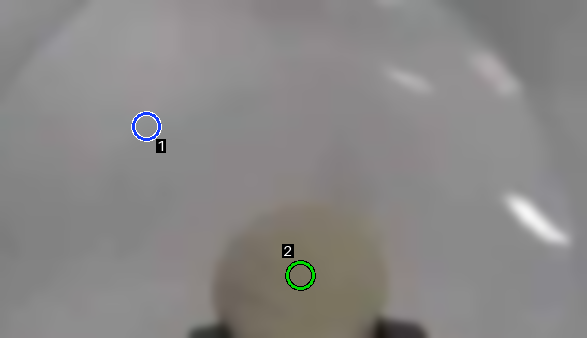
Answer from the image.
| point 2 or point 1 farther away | point 1 |
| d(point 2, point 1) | 5.0 inches |
